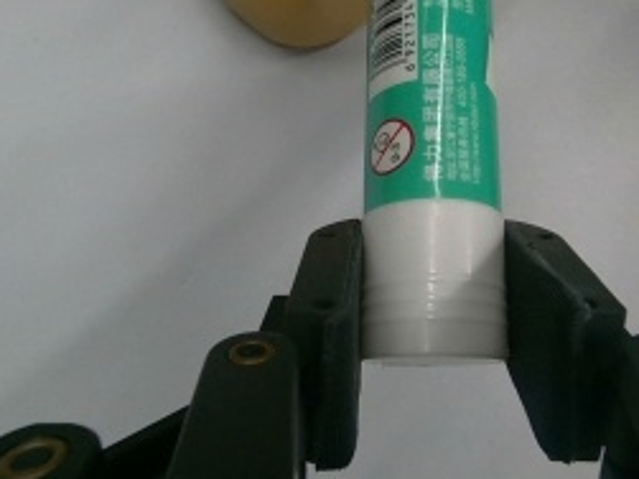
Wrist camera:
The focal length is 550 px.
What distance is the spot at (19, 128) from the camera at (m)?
approximately 0.18 meters
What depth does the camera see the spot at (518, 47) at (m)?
approximately 0.21 meters
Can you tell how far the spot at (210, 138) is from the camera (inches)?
approximately 7 inches
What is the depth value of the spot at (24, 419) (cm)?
approximately 16 centimeters
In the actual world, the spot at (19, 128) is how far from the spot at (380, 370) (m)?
approximately 0.13 meters
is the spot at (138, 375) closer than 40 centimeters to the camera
yep
